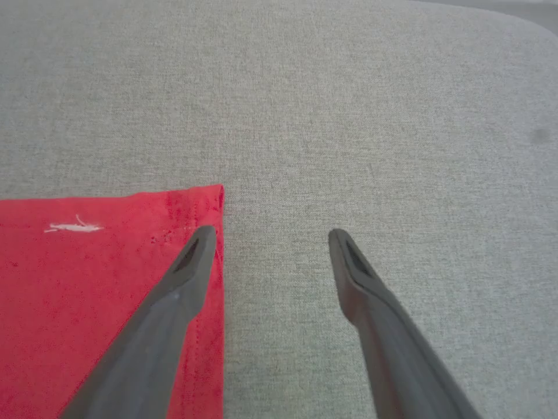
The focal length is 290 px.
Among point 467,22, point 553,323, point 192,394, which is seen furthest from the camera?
point 467,22

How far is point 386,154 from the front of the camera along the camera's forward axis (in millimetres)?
180

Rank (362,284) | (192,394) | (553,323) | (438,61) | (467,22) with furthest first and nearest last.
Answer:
(467,22)
(438,61)
(553,323)
(192,394)
(362,284)

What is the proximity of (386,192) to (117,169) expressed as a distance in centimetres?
15.3

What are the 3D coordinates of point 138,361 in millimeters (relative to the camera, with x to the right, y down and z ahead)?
(-29, 31, 57)

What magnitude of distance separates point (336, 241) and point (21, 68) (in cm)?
23.0

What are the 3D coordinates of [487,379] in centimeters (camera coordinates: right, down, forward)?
(10.5, 8.5, 14.7)

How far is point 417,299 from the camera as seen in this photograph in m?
0.152

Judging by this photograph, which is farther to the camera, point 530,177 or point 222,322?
point 530,177

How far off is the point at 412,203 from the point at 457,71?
0.401 feet

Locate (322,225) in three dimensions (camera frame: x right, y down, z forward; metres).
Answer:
(0.024, 0.009, 0.158)

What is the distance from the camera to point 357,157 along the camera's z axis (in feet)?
0.579

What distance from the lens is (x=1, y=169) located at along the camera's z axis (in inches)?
5.81

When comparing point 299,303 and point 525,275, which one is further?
point 525,275

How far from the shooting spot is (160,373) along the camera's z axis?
0.062 metres

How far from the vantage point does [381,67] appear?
0.683 feet

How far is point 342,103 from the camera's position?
191mm

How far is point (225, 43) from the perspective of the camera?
7.94 inches

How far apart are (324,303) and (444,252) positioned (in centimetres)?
7.4

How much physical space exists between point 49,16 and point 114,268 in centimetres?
20.8

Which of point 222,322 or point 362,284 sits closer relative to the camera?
point 362,284

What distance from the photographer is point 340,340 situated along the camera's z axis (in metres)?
0.141

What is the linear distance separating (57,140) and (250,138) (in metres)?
0.113
